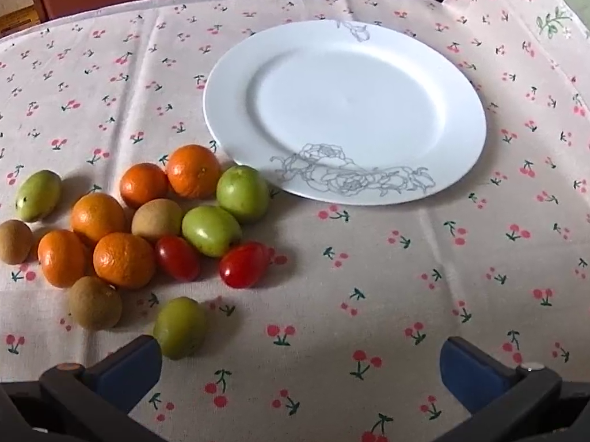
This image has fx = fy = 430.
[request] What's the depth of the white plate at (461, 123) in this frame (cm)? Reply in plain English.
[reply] Seen from the camera, the white plate at (461, 123) lies at a depth of 28.5 cm.
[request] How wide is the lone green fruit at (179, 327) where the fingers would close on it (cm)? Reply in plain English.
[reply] Measured across, the lone green fruit at (179, 327) comes to 2.5 cm.
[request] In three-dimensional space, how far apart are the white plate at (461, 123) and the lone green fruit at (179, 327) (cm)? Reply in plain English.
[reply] A string stretched from the white plate at (461, 123) to the lone green fruit at (179, 327) would measure 23.2 cm.
